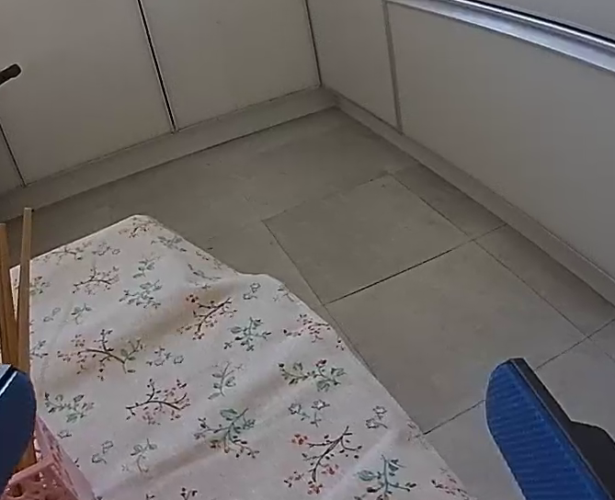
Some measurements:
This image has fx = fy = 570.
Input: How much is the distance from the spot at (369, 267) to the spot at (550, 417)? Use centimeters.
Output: That's roughly 89.4 centimeters.
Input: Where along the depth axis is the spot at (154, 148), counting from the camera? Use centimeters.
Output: 138.7 centimeters, roughly.
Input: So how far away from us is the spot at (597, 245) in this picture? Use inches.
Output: I'd estimate 29.1 inches.
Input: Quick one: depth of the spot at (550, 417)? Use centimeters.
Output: I'd estimate 9.3 centimeters.
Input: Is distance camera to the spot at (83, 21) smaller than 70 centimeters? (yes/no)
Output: no
